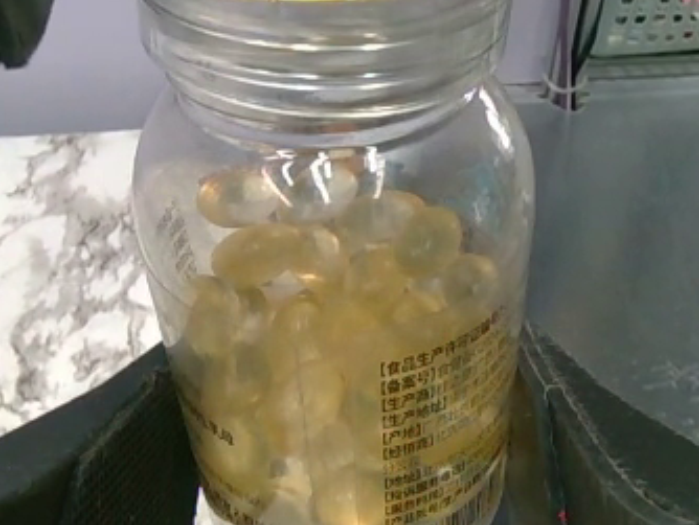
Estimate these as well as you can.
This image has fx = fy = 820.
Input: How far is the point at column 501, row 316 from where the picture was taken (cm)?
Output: 10.0 centimeters
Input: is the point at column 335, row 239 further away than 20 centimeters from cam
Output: Nope
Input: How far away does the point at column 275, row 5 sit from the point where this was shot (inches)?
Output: 2.7 inches
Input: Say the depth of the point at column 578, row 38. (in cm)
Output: 75.2 centimeters
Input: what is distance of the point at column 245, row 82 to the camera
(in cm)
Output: 7.6 centimeters
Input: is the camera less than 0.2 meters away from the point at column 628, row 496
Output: Yep
